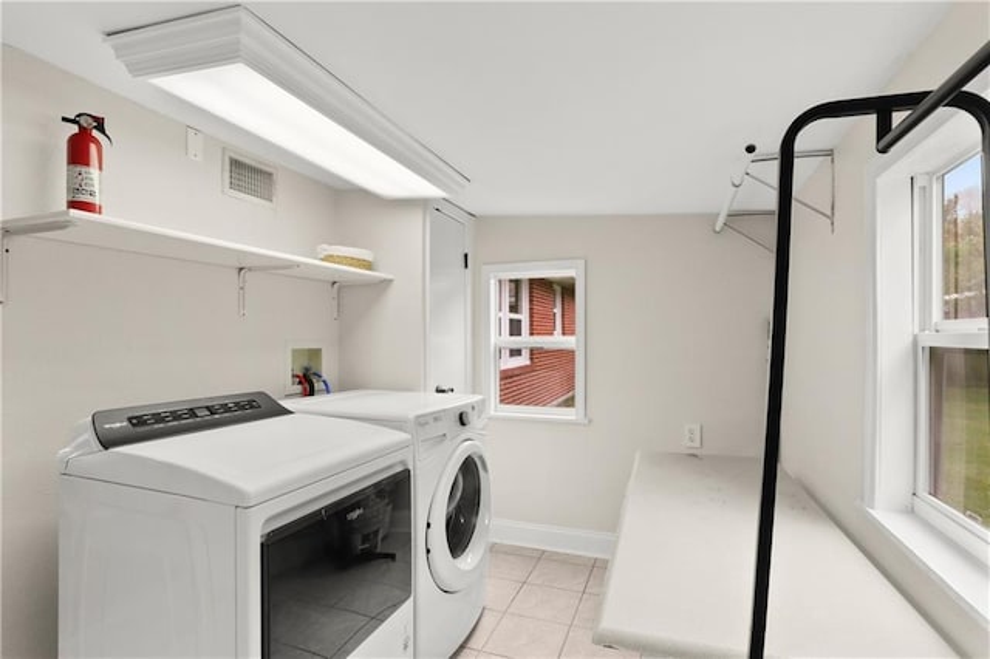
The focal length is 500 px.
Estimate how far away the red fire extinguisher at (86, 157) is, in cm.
143.8
